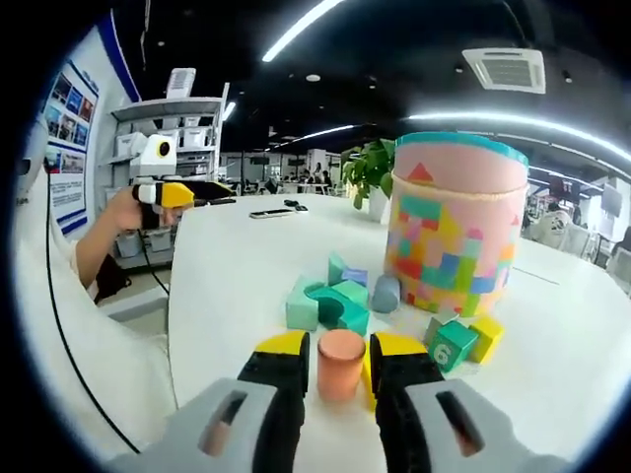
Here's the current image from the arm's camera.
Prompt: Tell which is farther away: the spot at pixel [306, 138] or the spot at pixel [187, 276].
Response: spot at pixel [306, 138]

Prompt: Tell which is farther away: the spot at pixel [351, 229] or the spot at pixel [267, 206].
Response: spot at pixel [267, 206]

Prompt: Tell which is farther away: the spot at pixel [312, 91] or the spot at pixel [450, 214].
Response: spot at pixel [312, 91]

